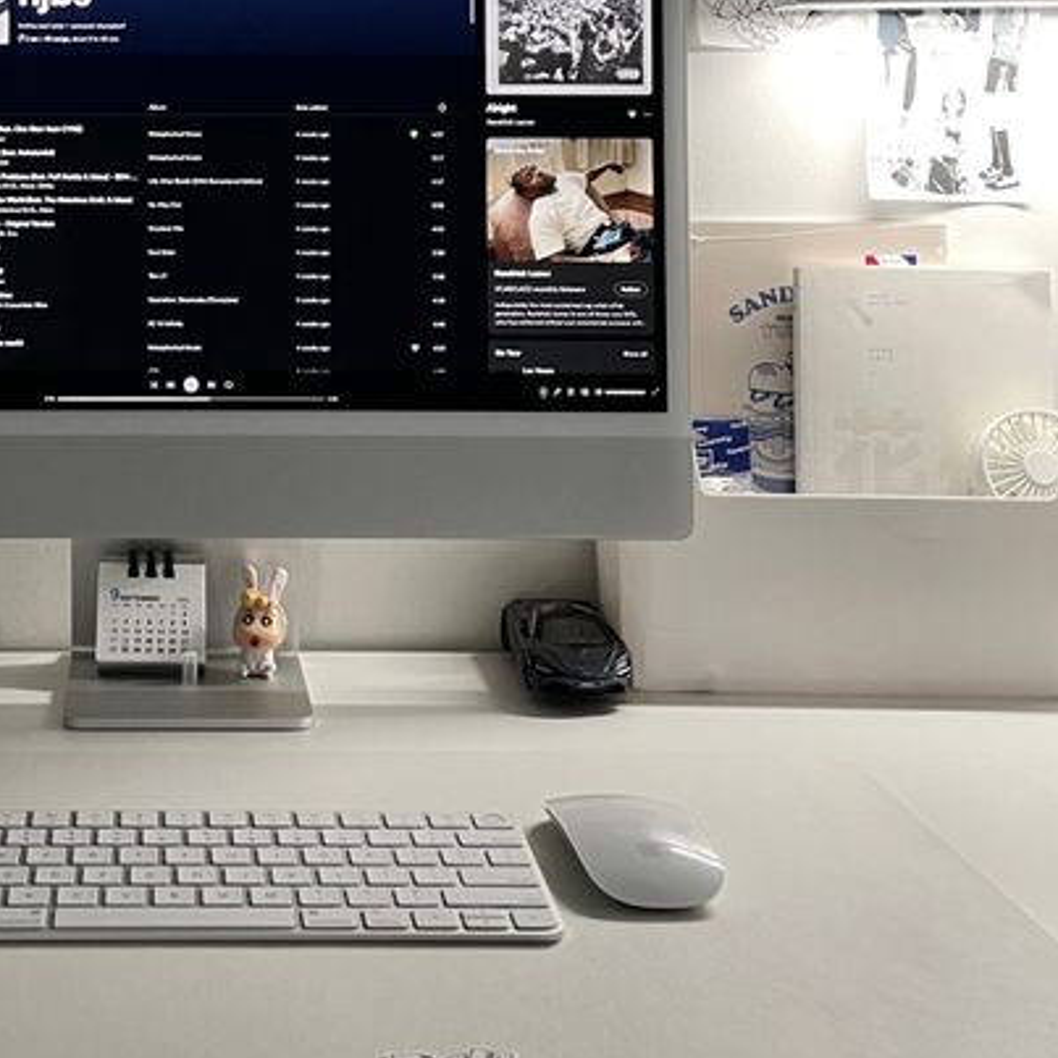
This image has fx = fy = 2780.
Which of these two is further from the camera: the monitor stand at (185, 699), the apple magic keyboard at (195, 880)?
monitor stand
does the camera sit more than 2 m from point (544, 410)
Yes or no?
no
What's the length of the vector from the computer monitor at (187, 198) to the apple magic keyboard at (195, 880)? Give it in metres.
0.36
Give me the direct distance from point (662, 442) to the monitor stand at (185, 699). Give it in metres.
0.28
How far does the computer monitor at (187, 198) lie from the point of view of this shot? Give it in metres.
1.41
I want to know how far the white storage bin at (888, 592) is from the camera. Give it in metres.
1.48
